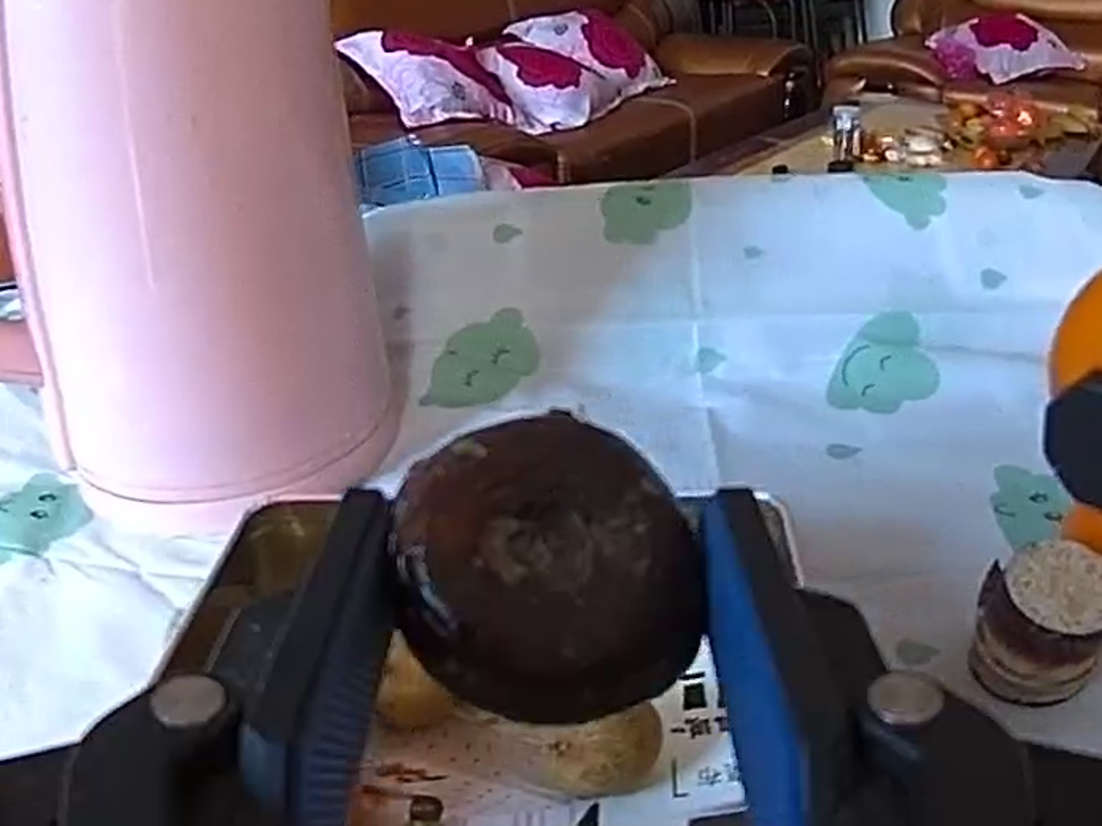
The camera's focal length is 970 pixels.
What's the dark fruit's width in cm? About 3.6 cm
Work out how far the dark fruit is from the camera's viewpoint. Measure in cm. About 10.4 cm
